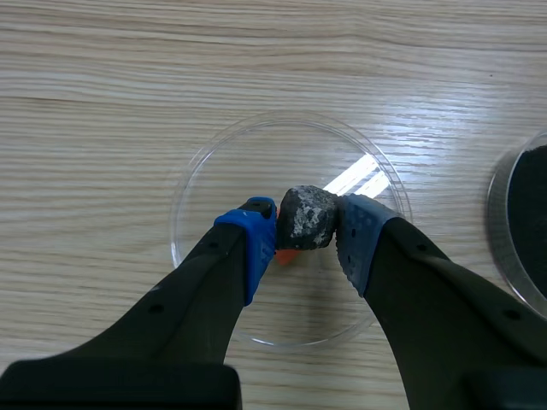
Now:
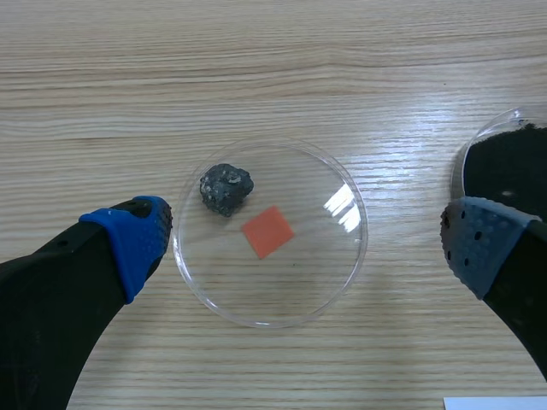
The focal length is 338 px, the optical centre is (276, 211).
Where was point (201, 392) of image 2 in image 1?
out of view
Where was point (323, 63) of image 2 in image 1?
[345, 34]
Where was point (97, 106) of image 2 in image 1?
[56, 58]
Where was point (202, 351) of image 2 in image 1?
hidden
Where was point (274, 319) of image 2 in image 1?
[257, 349]
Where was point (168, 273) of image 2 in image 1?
[130, 281]
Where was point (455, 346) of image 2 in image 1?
hidden
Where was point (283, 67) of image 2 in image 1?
[295, 33]
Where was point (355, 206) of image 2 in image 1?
hidden
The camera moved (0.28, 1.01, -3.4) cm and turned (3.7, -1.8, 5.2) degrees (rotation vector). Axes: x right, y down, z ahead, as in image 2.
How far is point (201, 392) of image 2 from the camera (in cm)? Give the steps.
Match in image 1: out of view, so can't triangulate
Depth ~ 15.0 cm
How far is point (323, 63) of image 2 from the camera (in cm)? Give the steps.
Match in image 1: (345, 34)
Lens distortion: small
With the camera's turn undone = (345, 34) rotated by (-3.7, 1.8, -5.2) degrees = (339, 54)
Disparity in x = 339 - 323 = 16 px
Pixels from centre = 339 - 276 = 63 px
Depth = (focal length * move right - pixels from centre * move ahead) / disparity = (338 * 0.28 - 63 * (-3.4)) / 16 = (94.64 - (-214.2)) / 16 = 308.84 / 16 = 19.3 cm
